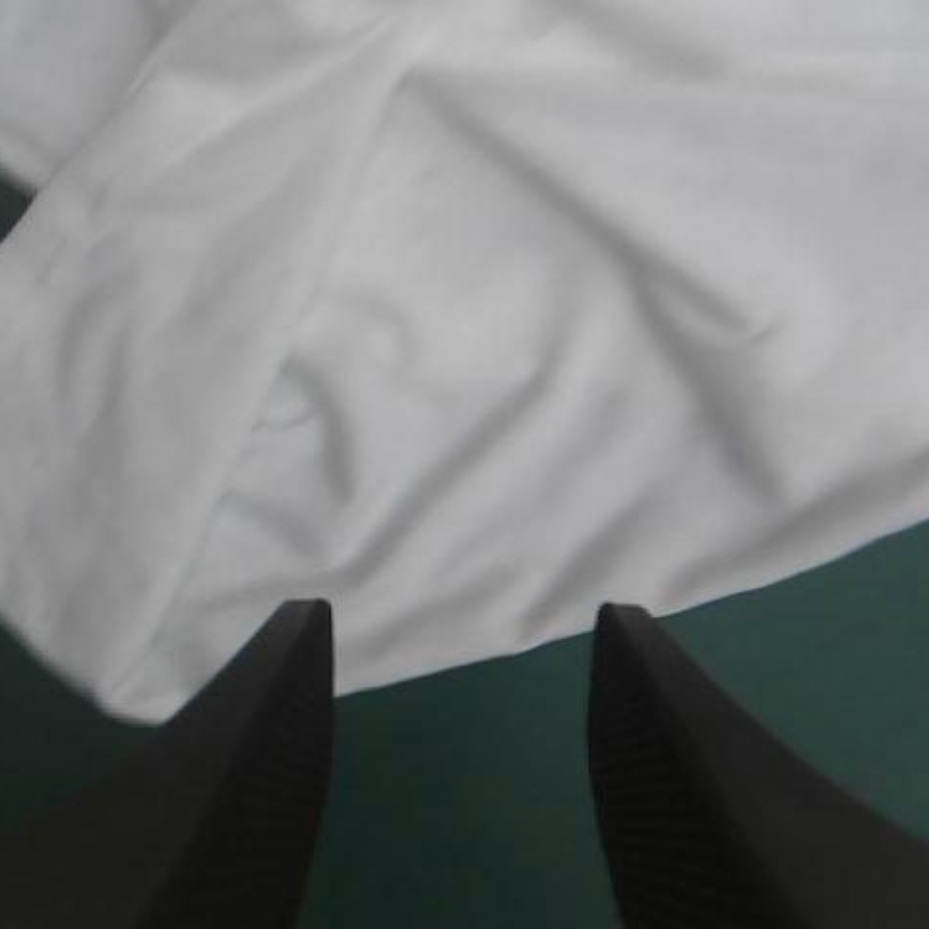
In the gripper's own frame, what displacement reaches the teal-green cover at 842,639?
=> 10.9 cm right; 8.1 cm down; 12.9 cm forward.
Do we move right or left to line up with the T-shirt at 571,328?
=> right
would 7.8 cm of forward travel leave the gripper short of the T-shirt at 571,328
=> Yes.
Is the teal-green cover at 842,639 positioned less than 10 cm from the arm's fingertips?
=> No.
